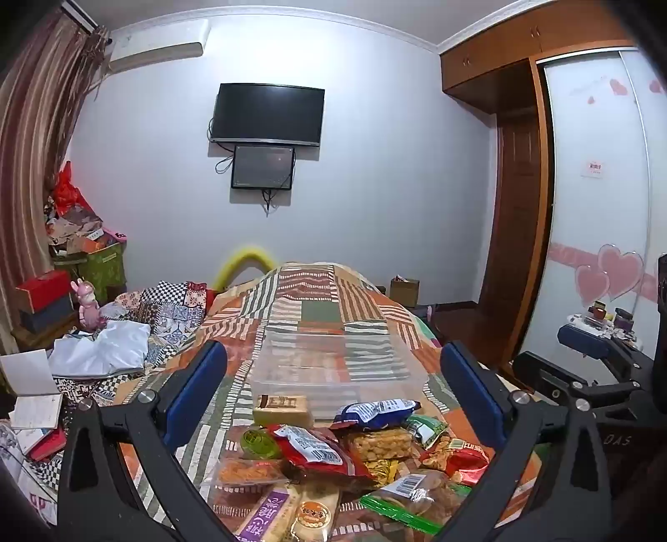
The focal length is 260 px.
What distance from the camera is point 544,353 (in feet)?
3.358

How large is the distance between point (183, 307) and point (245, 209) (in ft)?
2.814

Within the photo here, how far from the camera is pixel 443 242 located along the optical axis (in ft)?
6.945

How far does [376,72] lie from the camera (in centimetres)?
156.3

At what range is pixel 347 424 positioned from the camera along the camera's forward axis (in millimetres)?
262

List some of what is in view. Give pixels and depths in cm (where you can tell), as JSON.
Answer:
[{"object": "red packet", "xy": [311, 450], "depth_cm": 19.3}, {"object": "pink figurine", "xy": [88, 307]}, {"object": "empty clear plastic bin", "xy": [334, 367]}, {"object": "wardrobe", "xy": [600, 188]}, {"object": "blue packet", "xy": [375, 411], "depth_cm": 27.7}, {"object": "television", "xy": [267, 115], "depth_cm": 142.5}]

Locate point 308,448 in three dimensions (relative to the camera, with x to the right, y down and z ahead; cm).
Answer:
(-2.4, 16.7, 19.6)

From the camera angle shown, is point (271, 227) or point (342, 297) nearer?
point (342, 297)

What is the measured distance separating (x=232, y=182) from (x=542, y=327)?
207.1 cm

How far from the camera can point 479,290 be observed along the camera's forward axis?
2.316 m

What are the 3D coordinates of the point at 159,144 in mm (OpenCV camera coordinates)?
(-1217, -866, 1313)

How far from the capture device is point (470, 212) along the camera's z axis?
2122 mm

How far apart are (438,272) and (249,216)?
65.10 inches

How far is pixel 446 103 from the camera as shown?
5.830ft

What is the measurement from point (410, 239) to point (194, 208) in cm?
164.8

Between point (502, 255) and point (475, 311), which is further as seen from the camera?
point (475, 311)

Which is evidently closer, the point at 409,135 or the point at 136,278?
the point at 136,278

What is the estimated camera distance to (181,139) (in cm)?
135.4
